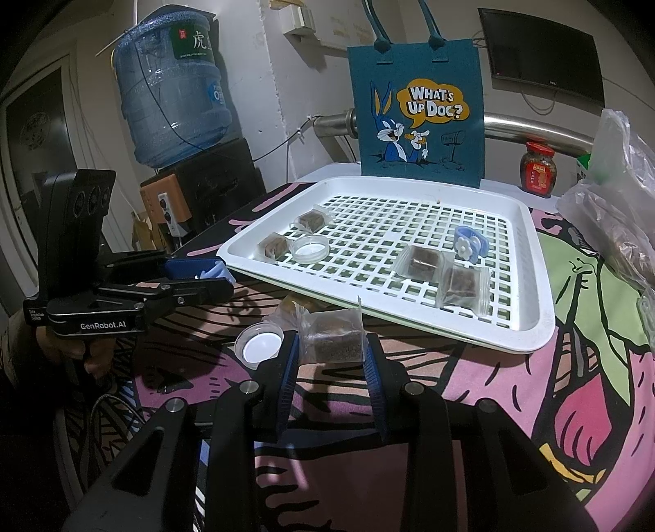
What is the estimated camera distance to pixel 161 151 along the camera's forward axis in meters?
0.41

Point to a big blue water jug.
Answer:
[174, 86]

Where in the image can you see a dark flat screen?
(543, 55)

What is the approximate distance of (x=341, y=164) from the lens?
2.061ft

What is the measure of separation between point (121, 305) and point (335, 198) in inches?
13.47

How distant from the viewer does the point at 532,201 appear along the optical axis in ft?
1.09

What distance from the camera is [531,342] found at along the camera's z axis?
0.11 meters

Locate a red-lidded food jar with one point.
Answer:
(537, 167)

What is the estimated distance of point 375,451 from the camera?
11.5 cm

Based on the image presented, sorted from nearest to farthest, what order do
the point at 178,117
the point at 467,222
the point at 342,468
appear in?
the point at 342,468
the point at 467,222
the point at 178,117

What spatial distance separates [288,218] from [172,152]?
351mm

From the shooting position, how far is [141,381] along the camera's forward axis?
6.68 inches

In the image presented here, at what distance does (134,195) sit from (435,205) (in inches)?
77.26

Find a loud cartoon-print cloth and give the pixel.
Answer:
(553, 368)

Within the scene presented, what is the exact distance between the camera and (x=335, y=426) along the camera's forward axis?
13.3 cm

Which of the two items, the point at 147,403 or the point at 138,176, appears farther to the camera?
the point at 138,176

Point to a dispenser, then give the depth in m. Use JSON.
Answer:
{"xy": [197, 197], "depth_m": 0.462}

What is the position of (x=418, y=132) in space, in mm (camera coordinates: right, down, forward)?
(174, -276, 411)

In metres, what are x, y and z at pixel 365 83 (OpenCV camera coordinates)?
(0.073, -0.383, 0.393)

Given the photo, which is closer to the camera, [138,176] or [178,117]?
[178,117]

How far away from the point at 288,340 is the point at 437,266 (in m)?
0.14

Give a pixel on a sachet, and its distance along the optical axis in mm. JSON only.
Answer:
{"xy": [332, 334], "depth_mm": 120}

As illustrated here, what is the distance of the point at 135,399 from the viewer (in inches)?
6.02
